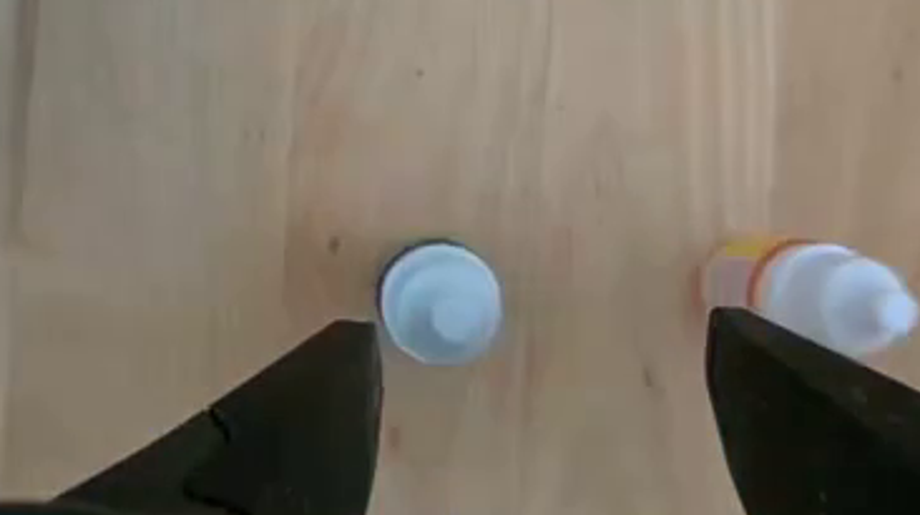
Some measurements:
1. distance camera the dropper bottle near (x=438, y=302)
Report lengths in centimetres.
13.3 cm
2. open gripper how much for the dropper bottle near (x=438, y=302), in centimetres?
2.1 cm
